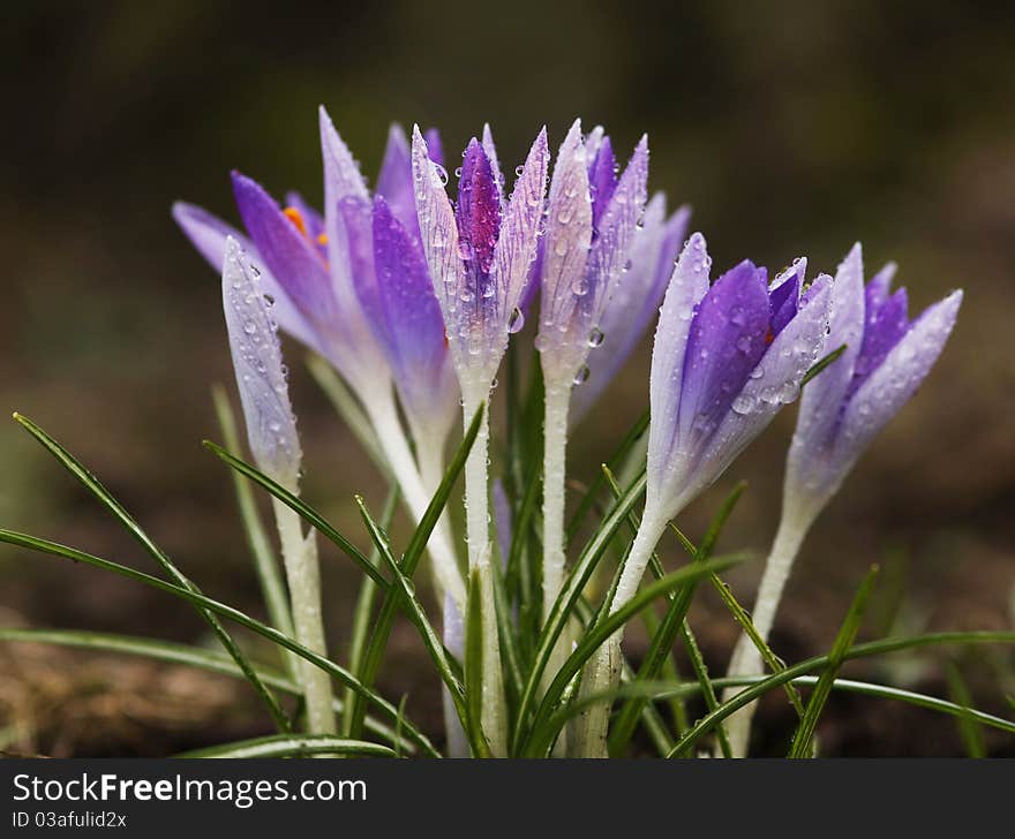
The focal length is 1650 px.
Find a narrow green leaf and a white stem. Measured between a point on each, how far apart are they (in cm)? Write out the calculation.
Narrow green leaf: pixel (410, 567), depth ~ 23.5 cm
White stem: pixel (487, 579), depth ~ 24.2 cm
Difference across the image ~ 1.1 cm
Depth difference = 24.2 - 23.5 = 0.7 cm
Total distance = sqrt(difference across the image**2 + depth difference**2) = sqrt(1.1**2 + 0.7**2) = 1.3 cm
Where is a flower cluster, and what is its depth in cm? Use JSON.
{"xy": [594, 310], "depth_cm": 24.2}
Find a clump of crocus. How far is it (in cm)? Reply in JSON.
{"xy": [481, 322], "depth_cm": 23.3}
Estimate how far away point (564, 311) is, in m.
0.241
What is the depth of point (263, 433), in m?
0.244
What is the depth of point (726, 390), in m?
0.226
